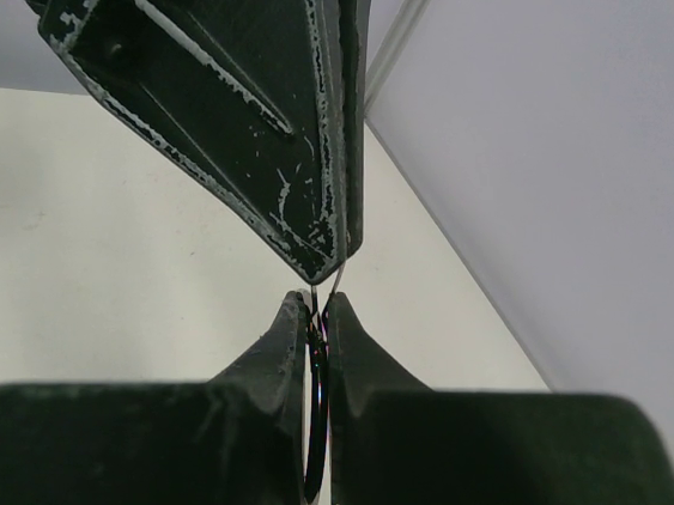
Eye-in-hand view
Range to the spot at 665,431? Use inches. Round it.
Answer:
It's 23 in away.
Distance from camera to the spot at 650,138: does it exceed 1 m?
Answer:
no
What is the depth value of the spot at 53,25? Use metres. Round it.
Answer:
Somewhere near 0.10 m.
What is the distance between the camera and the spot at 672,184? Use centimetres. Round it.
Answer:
I'd estimate 55 cm.
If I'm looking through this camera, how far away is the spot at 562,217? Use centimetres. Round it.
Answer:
It's roughly 66 cm from the lens.
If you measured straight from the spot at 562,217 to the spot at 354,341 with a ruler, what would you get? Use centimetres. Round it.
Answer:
About 64 cm, straight-line.
